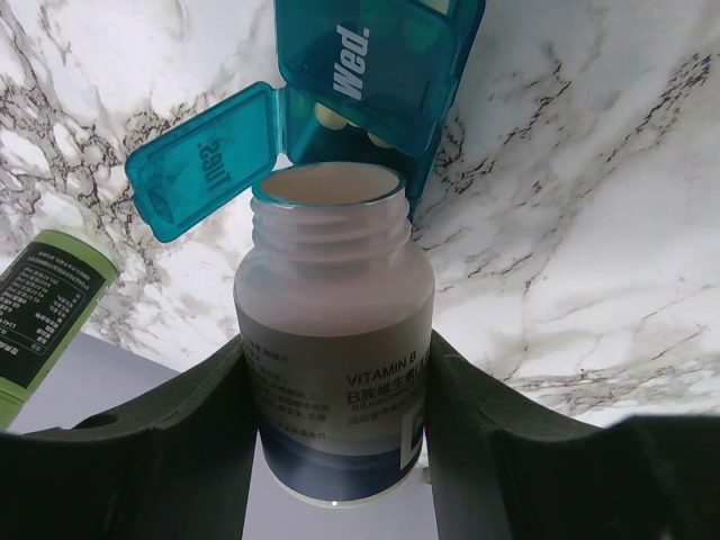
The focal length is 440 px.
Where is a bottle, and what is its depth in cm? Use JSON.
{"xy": [335, 286], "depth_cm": 9.4}
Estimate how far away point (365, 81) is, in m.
0.086
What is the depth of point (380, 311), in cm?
9.4
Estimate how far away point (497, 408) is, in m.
0.076
